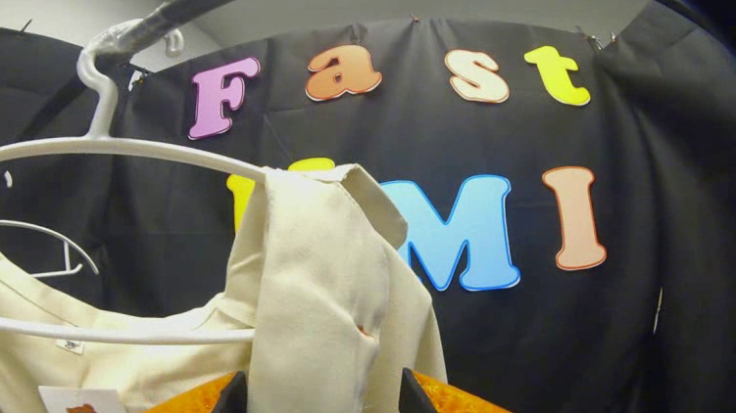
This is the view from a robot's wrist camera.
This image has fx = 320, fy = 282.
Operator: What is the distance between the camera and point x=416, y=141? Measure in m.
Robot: 0.770 m
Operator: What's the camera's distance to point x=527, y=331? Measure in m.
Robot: 0.643 m
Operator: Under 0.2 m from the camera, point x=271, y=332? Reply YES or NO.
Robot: YES
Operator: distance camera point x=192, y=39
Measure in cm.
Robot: 183.6 cm
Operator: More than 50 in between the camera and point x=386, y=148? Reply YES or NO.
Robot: NO
